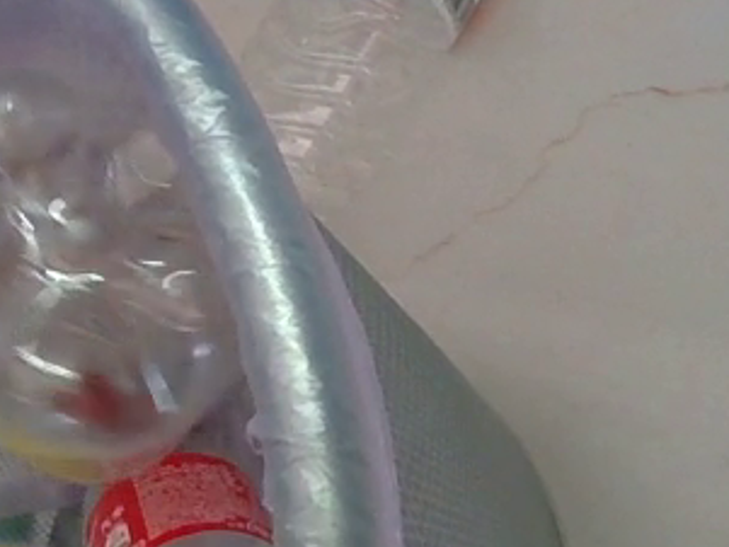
pixel 56,269 depth - 254 mm
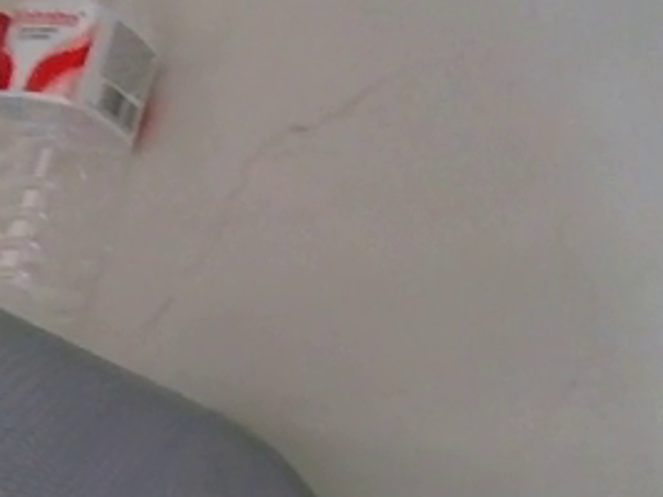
pixel 624,349 depth - 340 mm
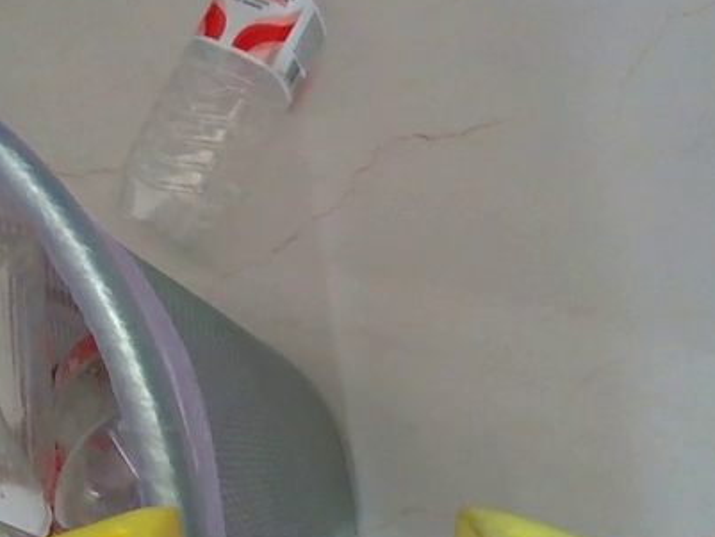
pixel 460,318 depth - 386 mm
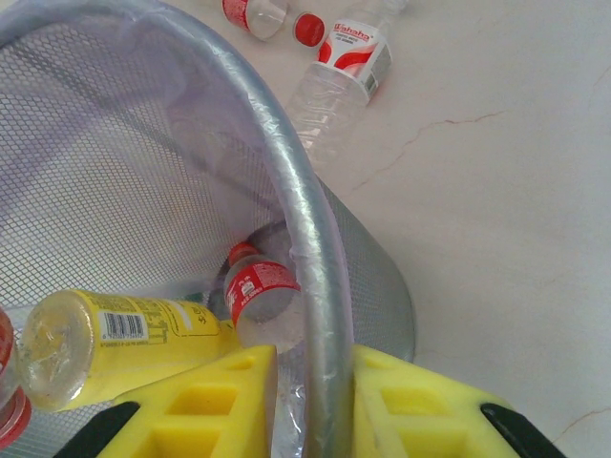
pixel 193,158 depth - 249 mm
